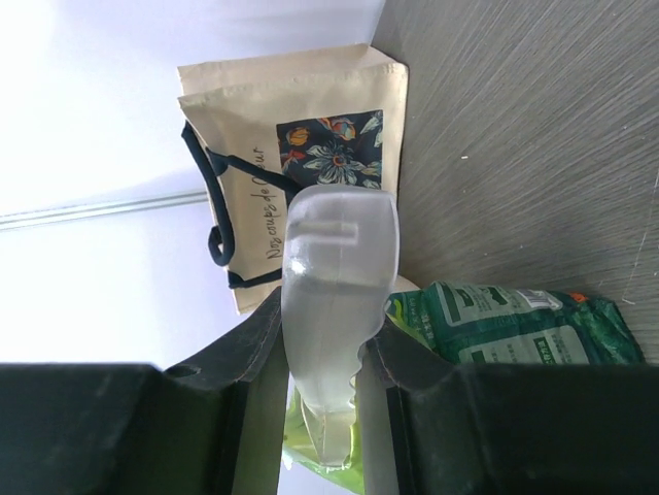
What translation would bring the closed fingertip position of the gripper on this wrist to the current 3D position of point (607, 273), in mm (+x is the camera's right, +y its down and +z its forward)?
(170, -2, 92)

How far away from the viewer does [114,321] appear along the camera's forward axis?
40.07 inches

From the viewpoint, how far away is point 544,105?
10.51 inches

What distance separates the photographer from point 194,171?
3.179 ft

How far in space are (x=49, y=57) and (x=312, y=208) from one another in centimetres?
63.0

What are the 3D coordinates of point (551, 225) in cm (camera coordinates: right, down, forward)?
(15.4, -1.5, 28.1)

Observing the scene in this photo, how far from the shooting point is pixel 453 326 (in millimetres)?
252

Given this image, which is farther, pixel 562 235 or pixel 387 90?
pixel 387 90

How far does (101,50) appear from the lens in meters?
0.531

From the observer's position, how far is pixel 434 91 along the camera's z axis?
1.348 ft

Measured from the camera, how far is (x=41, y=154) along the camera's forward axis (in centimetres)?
75.8

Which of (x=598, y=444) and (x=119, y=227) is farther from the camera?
(x=119, y=227)

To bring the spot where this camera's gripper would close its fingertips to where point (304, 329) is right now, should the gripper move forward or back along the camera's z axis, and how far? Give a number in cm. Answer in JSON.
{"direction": "back", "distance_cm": 5.8}

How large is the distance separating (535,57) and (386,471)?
28.7cm

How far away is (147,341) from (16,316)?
327 millimetres

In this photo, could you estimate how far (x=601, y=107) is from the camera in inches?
8.87

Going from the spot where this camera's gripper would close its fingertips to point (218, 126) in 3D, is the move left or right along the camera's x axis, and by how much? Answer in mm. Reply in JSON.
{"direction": "left", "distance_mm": 123}

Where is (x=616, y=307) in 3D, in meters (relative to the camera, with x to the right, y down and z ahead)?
(0.171, 0.036, 0.239)

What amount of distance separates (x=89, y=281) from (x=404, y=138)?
0.911 m

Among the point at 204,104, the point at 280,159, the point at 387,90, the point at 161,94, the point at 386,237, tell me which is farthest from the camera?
the point at 161,94

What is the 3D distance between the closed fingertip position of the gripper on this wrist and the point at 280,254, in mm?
457

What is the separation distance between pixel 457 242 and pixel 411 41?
22.7 centimetres

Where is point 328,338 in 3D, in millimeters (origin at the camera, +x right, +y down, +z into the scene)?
(0, 21, 93)

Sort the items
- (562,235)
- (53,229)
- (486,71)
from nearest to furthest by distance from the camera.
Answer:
(562,235) → (486,71) → (53,229)

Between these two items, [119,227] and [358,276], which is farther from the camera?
[119,227]

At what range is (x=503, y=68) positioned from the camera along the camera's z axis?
30.1 centimetres

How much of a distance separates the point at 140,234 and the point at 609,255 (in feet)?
3.482
